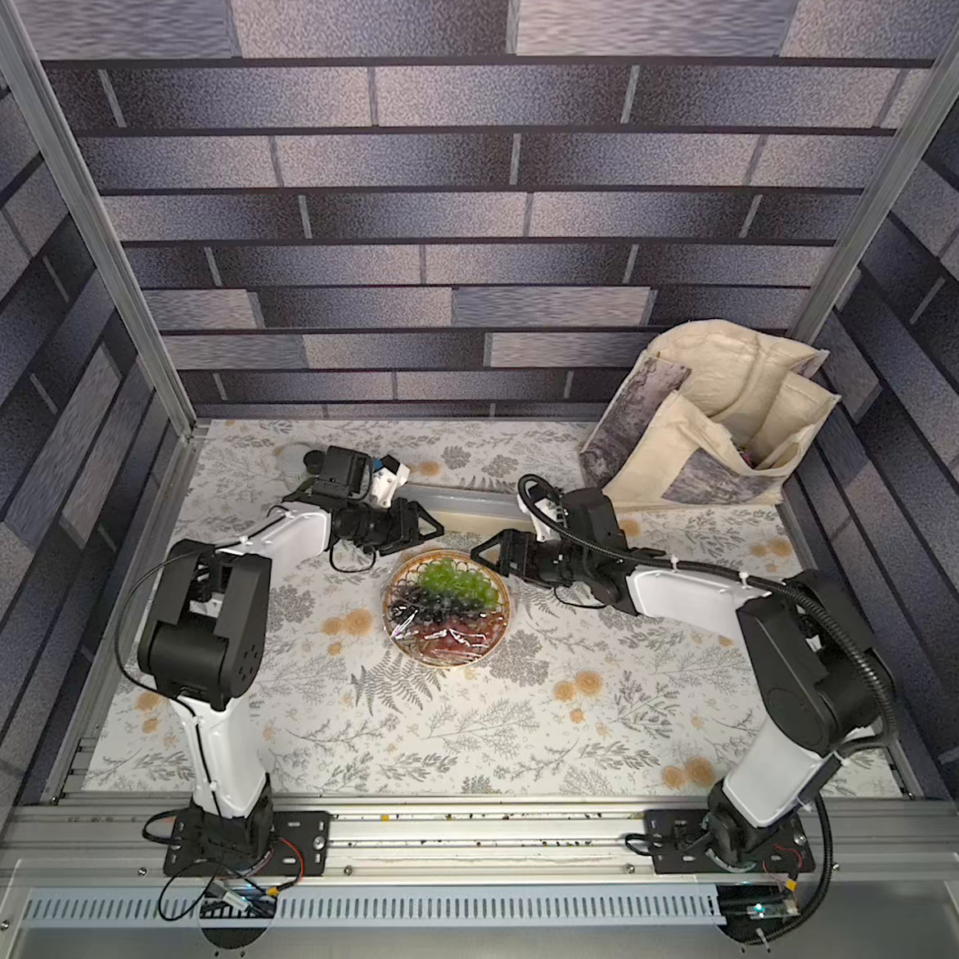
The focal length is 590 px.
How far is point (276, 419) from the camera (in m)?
1.254
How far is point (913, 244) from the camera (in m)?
0.851
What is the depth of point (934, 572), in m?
0.810
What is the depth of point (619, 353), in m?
1.152
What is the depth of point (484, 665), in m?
0.903
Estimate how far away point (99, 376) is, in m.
0.969
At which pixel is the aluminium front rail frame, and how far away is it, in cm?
(902, 848), 89.8 cm
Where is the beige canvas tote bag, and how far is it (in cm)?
(712, 414), 109.1 cm
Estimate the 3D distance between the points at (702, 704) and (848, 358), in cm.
61.7
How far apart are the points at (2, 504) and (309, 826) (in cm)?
56.6
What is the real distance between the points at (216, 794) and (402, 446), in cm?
71.4
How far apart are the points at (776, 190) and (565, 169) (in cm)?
33.1
